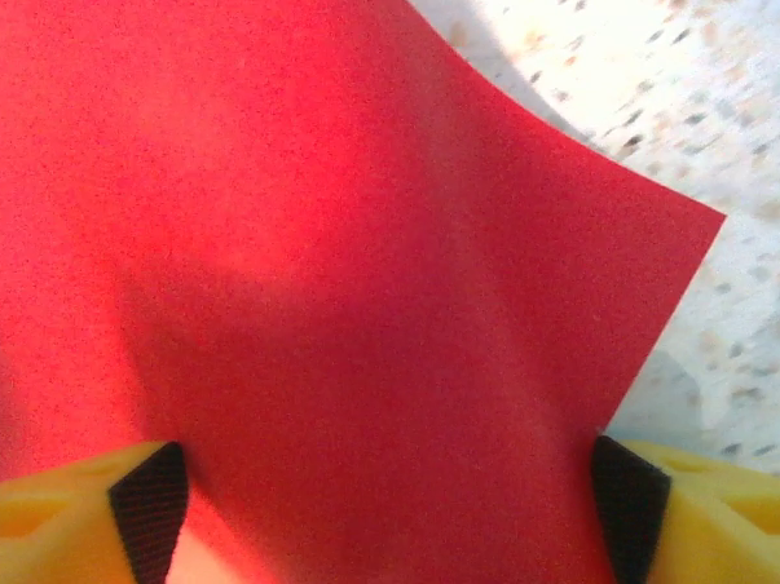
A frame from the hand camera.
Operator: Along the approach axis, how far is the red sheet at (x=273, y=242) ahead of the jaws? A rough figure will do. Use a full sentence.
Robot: Along the gripper's pointing direction, the red sheet at (x=273, y=242) lies ahead of the fingertips by 2 cm.
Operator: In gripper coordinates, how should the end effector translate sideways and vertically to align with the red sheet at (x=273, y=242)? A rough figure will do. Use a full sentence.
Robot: To center the red sheet at (x=273, y=242) on the tool axis, the gripper moves 2 cm left and 4 cm up.
